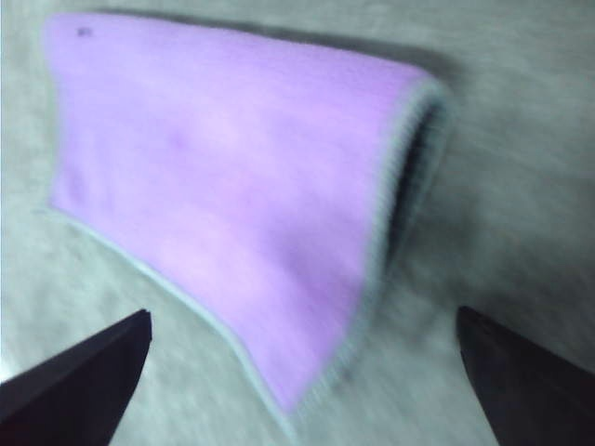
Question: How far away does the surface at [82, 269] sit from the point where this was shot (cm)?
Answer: 27 cm

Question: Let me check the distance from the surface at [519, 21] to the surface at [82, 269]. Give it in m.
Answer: 0.27 m

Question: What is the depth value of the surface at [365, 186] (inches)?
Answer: 5 in

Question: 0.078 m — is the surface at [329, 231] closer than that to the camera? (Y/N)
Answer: N

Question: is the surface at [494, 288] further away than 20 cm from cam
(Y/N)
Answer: N

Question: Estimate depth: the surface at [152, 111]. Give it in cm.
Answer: 20 cm

